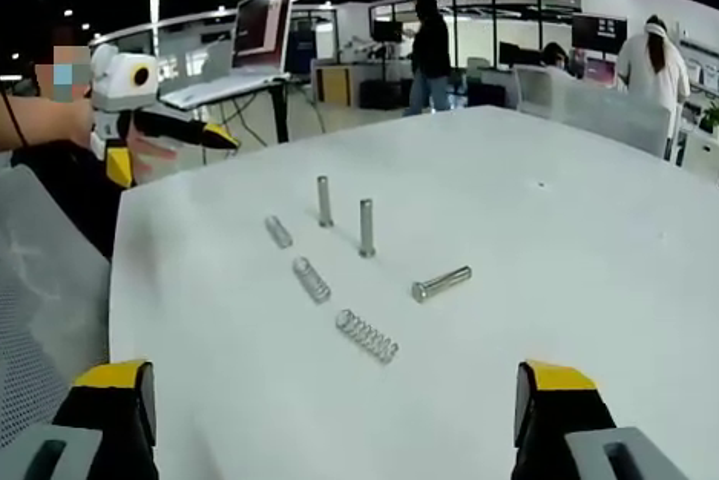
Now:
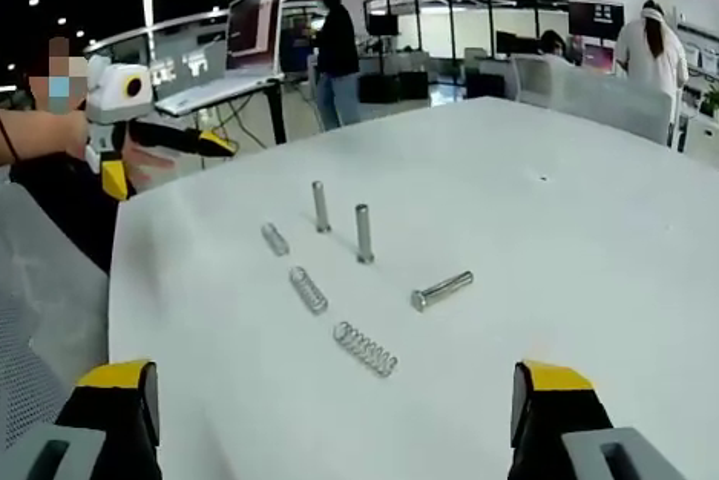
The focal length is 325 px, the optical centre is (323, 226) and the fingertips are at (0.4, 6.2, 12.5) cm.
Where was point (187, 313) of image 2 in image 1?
[187, 302]
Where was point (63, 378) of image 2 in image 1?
[61, 365]
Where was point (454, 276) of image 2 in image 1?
[453, 271]
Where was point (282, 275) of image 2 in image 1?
[285, 265]
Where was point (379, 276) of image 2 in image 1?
[380, 270]
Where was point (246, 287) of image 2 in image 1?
[248, 276]
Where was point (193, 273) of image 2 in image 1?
[195, 263]
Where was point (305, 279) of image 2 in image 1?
[308, 269]
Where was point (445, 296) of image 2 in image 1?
[444, 289]
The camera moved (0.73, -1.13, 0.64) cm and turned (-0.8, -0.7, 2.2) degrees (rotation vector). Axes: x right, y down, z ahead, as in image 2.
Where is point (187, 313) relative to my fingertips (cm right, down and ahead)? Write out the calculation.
Same point in image 1: (187, 302)
Lens distortion: too large to triangulate
Depth by eye ~ 27.8 cm
Right of the camera ~ -12.7 cm
Down from the camera ~ 8.2 cm
Offset = (right, down, depth) - fingertips = (-12.7, 8.2, 27.8) - (0.4, 6.2, 12.5) = (-13.1, 2.0, 15.3) cm
If I closed now, would that point be between the fingertips? no
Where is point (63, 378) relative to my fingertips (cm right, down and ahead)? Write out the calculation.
Same point in image 1: (61, 365)
Lens distortion: too large to triangulate
Depth by eye ~ 18.5 cm
Right of the camera ~ -21.9 cm
Down from the camera ~ 12.8 cm
Offset = (right, down, depth) - fingertips = (-21.9, 12.8, 18.5) - (0.4, 6.2, 12.5) = (-22.3, 6.6, 6.0) cm
If I closed now, would that point be between the fingertips? no
